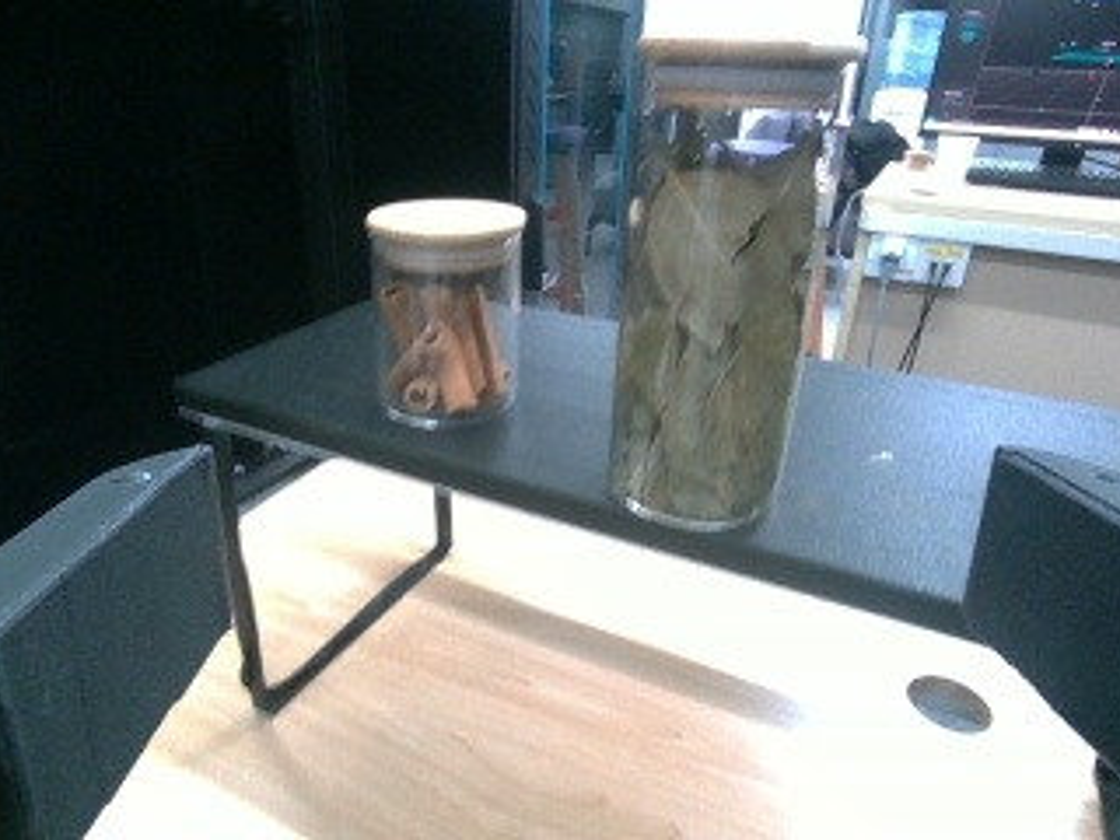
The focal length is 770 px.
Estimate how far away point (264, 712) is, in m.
0.443
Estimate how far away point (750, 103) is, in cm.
21.0
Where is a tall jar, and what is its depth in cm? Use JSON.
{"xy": [719, 278], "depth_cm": 22.9}
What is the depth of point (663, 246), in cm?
23.4
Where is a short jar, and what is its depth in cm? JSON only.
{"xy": [446, 316], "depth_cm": 31.1}
